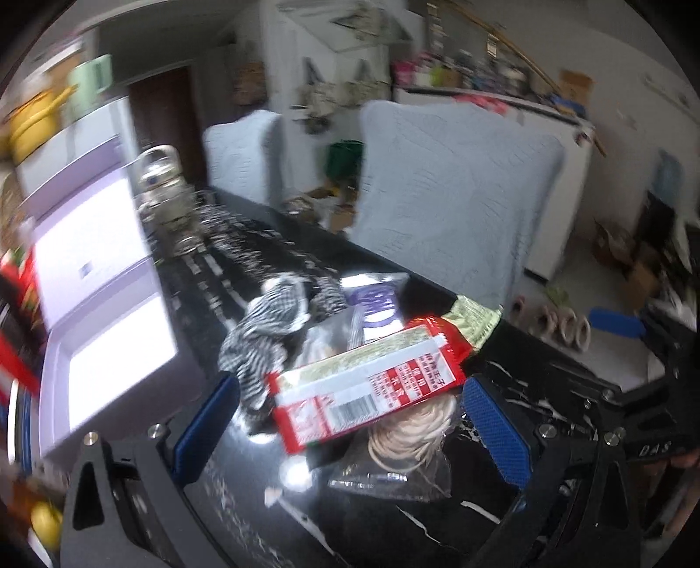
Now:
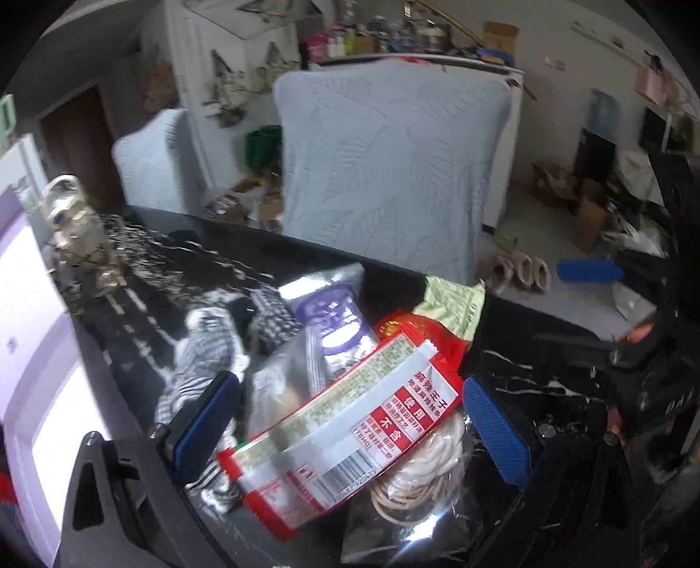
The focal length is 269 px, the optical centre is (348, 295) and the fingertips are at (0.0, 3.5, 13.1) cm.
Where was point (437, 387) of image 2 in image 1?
[440, 369]
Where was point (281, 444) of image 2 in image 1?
[315, 376]
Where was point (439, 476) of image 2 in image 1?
[425, 440]
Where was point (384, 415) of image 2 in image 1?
[395, 375]
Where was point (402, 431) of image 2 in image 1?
[405, 391]
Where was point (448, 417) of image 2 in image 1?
[444, 394]
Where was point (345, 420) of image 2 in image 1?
[367, 370]
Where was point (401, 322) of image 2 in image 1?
[426, 318]
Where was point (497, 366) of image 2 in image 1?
[497, 376]
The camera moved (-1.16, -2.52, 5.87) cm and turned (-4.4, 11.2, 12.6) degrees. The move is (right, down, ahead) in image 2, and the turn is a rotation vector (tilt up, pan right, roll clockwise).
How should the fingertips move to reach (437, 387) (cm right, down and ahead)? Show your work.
Same point in image 1: (440, 369)
Lens distortion: small
Without the rotation = (440, 369) rotated by (4.4, -11.2, -12.6) degrees = (394, 329)
Disparity in y = 329 - 387 = -58 px
Pixels from centre = 329 - 295 = 34 px
Depth = (focal length · move down - pixels from centre · move ahead) / disparity = (269 · (-2.52) - 34 · 5.87) / (-58) = (-677.88 - 199.58) / (-58) = -877.46 / (-58) = 15.1 cm
Right of the camera ≈ 5.4 cm
Down from the camera ≈ 5.7 cm
From the fingertips = (right, down, depth) - fingertips = (5.4, 5.7, 15.1) - (0.0, 3.5, 13.1) = (5.4, 2.2, 2.0) cm
Would the fingertips close on that exact spot? no
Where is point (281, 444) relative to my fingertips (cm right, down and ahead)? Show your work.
Same point in image 1: (315, 376)
Lens distortion: too large to triangulate
Depth ≈ 11.6 cm
Right of the camera ≈ -3.3 cm
Down from the camera ≈ 7.4 cm
From the fingertips = (right, down, depth) - fingertips = (-3.3, 7.4, 11.6) - (0.0, 3.5, 13.1) = (-3.3, 3.9, -1.5) cm
Would the fingertips close on that exact spot? no
